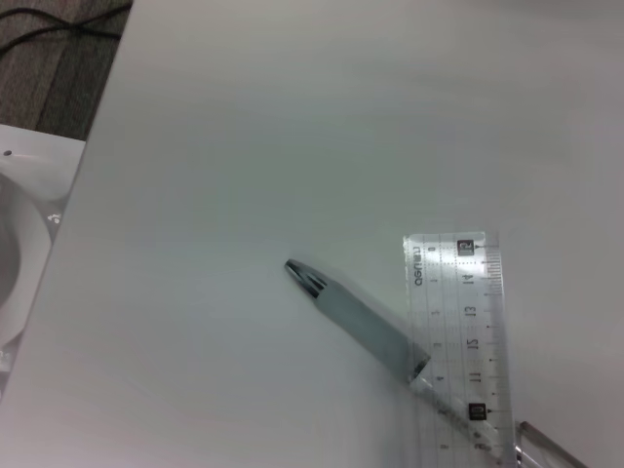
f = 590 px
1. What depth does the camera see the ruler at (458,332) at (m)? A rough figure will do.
~0.19 m
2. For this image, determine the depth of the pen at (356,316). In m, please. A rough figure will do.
~0.19 m
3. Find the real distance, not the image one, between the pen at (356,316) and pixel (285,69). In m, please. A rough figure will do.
~0.10 m
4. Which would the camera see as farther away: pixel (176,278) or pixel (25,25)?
Pixel (25,25)
